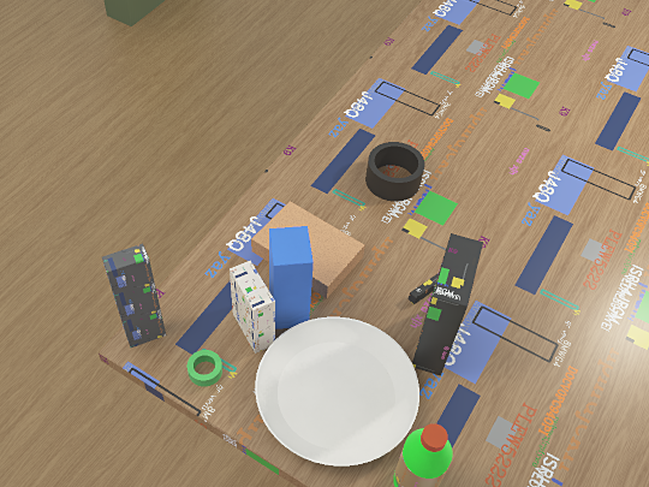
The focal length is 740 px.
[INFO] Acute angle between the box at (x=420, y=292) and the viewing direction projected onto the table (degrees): 46°
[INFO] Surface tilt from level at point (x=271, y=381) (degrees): 31°
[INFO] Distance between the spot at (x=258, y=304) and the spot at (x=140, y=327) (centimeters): 18.9cm
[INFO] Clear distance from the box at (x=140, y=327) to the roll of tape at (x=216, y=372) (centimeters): 6.2cm
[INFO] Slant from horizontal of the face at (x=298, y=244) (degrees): 0°
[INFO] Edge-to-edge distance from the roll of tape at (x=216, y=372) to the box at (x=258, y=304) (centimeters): 5.3cm
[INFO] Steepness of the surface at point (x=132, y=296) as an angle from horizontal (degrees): 90°
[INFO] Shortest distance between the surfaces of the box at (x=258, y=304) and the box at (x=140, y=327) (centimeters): 10.6cm
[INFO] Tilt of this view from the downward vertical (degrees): 38°
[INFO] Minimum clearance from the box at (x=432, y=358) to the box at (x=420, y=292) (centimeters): 1.7cm
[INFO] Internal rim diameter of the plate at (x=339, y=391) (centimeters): 22.6cm
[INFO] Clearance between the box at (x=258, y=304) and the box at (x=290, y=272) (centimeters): 1.0cm
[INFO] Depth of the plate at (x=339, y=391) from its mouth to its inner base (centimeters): 2.1cm
